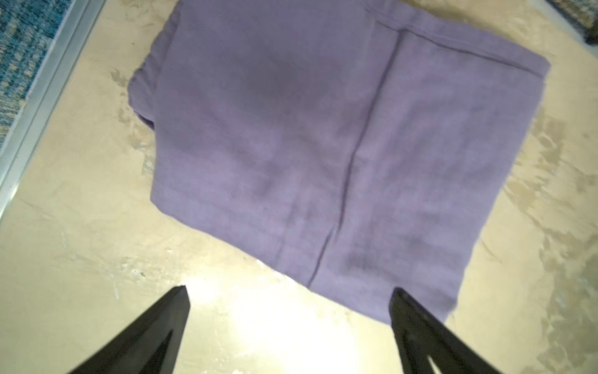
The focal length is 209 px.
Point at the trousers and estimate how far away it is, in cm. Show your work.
Position in the image: (323, 145)
Endpoints: (146, 56), (494, 201)
Span in pixels = sqrt((494 - 146)^2 + (201 - 56)^2) = 377 px
True span ≈ 32.7 cm
Depth = focal length * true span / span in pixels = 209 * 32.7 / 377 = 18.1 cm
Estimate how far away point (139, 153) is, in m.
0.193
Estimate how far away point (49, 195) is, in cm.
18.8
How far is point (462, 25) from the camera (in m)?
0.190
